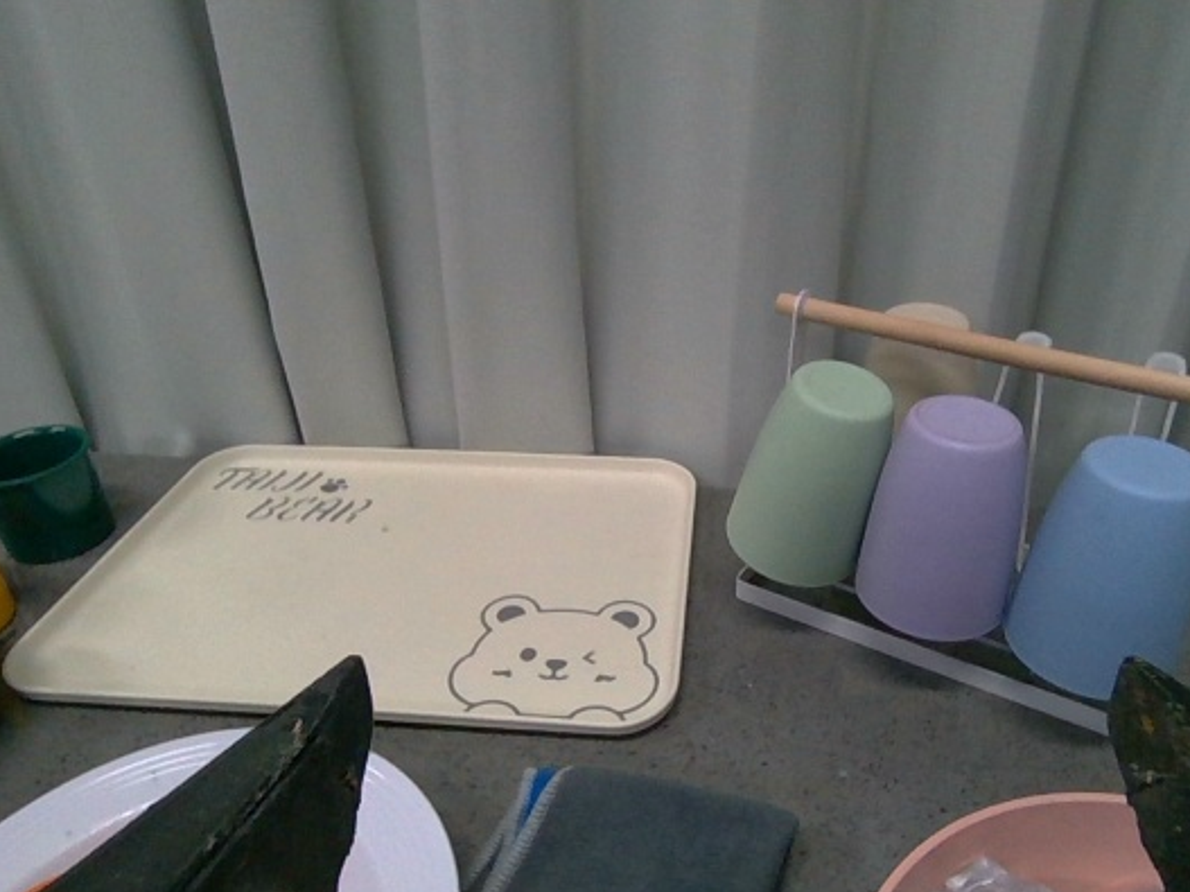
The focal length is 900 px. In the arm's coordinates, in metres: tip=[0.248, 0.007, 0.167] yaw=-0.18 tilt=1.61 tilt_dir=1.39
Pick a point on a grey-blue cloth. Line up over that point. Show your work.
Grey-blue cloth: pixel (626, 890)
Where the gripper would land: below the image
Gap right in the image ≈ -0.026 m
Gap up in the image ≈ 0.170 m
Image right, in the arm's axes = (cos(yaw), sin(yaw)) = (cos(-0.18), sin(-0.18)) = (0.984, -0.179)
Image up, in the arm's axes = (-sin(yaw), cos(yaw)) = (0.179, 0.984)
Move = gap right * image right + gap up * image up = -0.026 * (0.984, -0.179) + 0.170 * (0.179, 0.984) = (0.005, 0.172) m
New position = tip + move = (0.248, 0.007) + (0.005, 0.172) = (0.253, 0.179) m
Distance to move = sqrt(0.005^2 + 0.172^2) = 0.172 m
Lined up already (within 0.02 m)? 0.172 >= 0.02, so no
